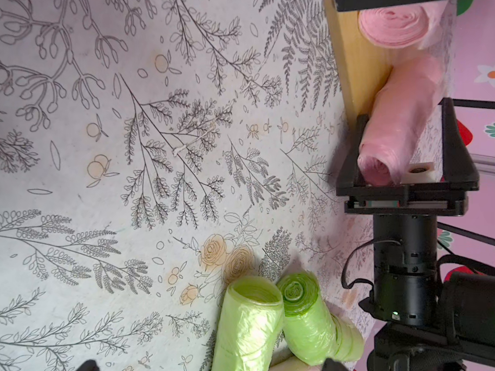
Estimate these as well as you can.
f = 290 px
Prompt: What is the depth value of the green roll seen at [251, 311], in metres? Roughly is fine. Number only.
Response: 0.24

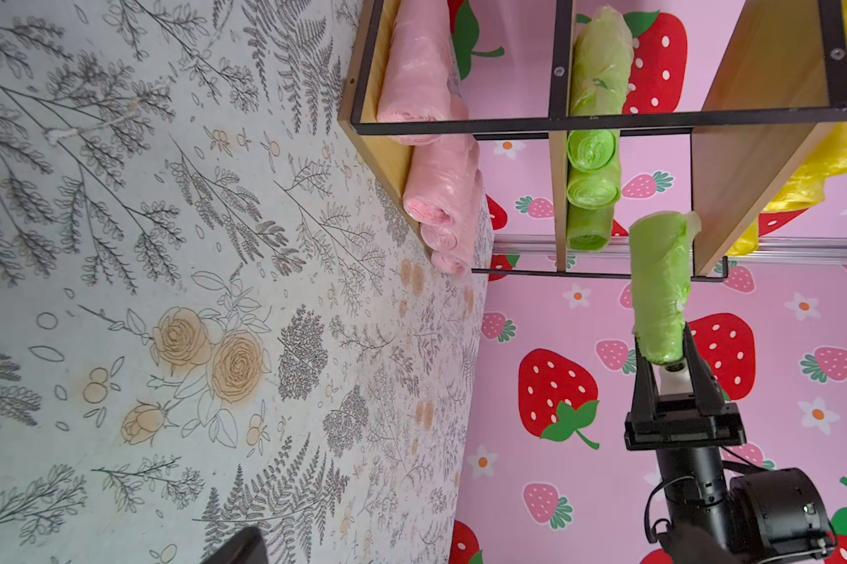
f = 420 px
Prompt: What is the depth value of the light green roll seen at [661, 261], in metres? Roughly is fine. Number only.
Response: 0.34

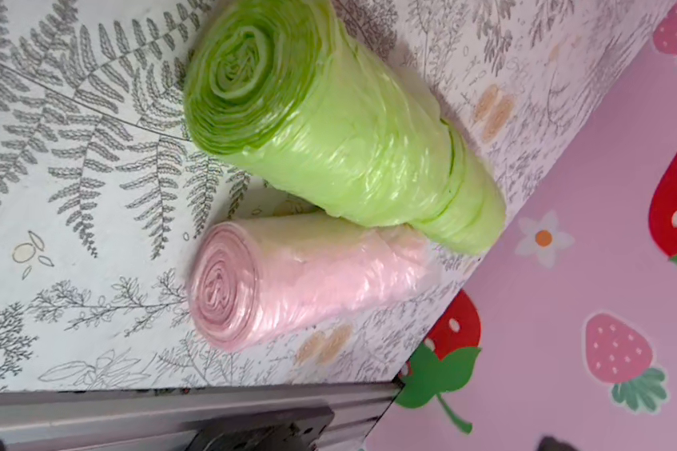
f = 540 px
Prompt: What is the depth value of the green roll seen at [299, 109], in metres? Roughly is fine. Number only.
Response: 0.15

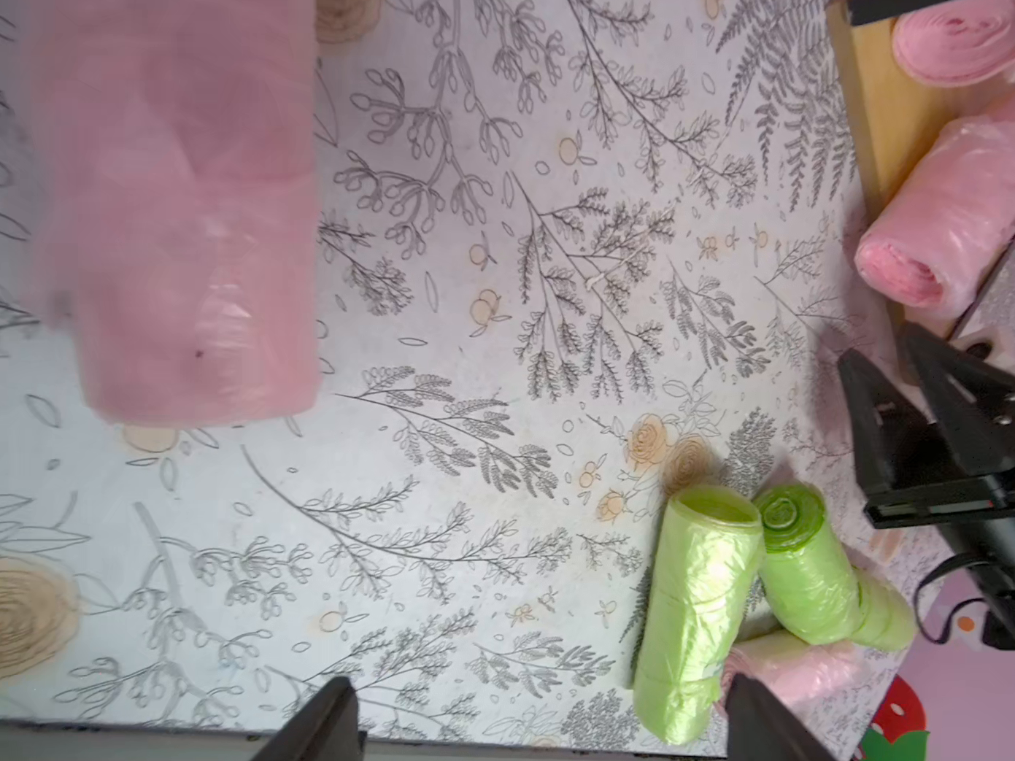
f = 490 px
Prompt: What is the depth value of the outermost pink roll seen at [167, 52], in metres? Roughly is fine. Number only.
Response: 0.10

